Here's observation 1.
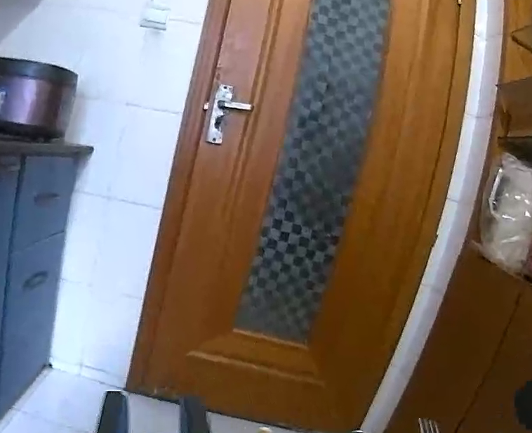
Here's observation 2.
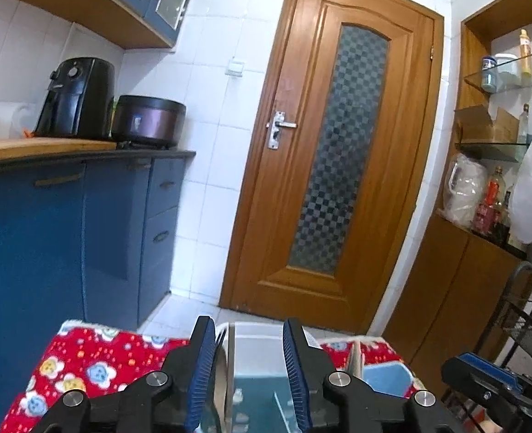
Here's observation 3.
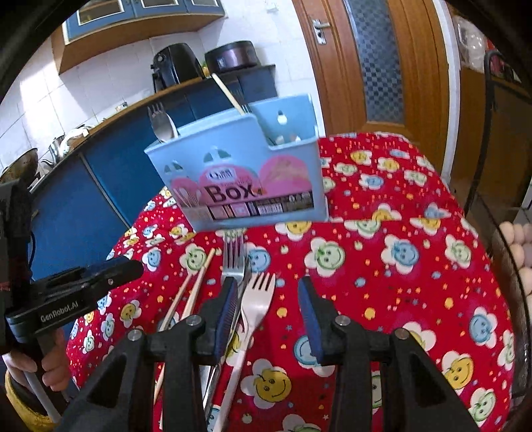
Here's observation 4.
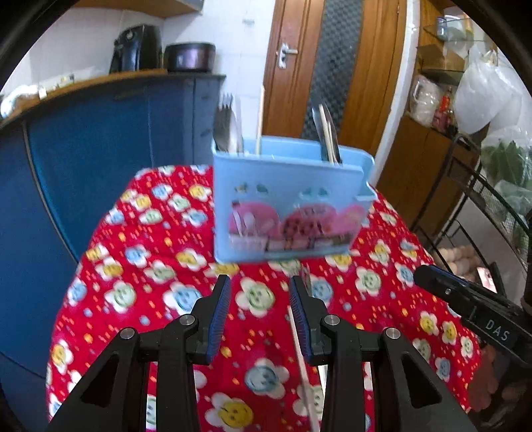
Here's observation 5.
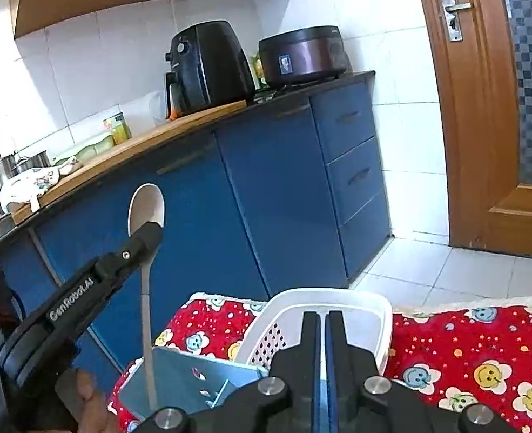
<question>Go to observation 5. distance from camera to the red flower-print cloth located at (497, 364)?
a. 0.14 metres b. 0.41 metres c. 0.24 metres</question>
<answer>c.</answer>
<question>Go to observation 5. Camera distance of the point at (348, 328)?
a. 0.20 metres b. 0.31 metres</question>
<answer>b.</answer>
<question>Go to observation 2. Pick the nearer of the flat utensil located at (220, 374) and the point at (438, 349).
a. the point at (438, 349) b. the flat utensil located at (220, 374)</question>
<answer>b.</answer>
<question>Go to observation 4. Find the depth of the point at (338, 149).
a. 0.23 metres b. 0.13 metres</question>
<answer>a.</answer>
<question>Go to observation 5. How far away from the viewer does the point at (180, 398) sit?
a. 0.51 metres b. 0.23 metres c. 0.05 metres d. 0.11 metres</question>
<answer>b.</answer>
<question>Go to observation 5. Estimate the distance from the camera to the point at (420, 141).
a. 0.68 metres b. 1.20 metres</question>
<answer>b.</answer>
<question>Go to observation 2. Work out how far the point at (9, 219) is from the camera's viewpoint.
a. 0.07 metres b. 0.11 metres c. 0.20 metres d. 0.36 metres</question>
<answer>d.</answer>
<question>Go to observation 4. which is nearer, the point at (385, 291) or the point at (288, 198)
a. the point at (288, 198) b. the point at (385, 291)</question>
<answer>a.</answer>
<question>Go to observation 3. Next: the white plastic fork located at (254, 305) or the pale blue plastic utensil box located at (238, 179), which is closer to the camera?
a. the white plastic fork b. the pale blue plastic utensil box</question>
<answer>a.</answer>
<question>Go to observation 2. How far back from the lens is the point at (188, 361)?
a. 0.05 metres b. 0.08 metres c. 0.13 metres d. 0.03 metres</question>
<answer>b.</answer>
